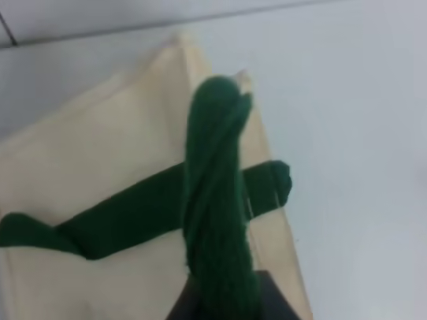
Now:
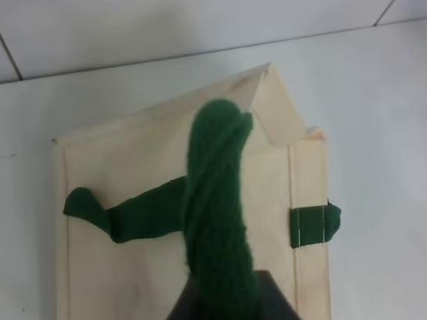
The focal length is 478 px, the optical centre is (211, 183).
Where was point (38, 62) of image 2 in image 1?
[32, 21]
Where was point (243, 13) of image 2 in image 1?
out of view
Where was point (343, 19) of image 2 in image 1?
out of view
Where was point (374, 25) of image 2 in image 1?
out of view
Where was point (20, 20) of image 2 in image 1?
out of view
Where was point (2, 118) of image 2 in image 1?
out of view
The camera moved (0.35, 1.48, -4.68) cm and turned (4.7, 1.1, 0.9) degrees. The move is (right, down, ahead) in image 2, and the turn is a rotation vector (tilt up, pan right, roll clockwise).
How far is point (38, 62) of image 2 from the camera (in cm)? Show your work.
In image 1: (32, 21)
Lens distortion: small
Corrected for the turn = (32, 21) rotated by (-4.7, -1.1, -0.9) degrees = (24, 65)
Parallax in x = 24 - 38 = -14 px
Pixels from centre = 24 - 211 = -187 px
Depth = (focal length × move right - pixels from centre × move ahead) / parallax = (478 × 0.35 - (-187) × (-4.68)) / (-14) = (167.3 - 875.16) / (-14) = -707.86 / (-14) = 50.6 cm
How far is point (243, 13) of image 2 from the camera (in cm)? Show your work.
In image 1: out of view, so can't triangulate
Depth by eye ≈ 50.3 cm
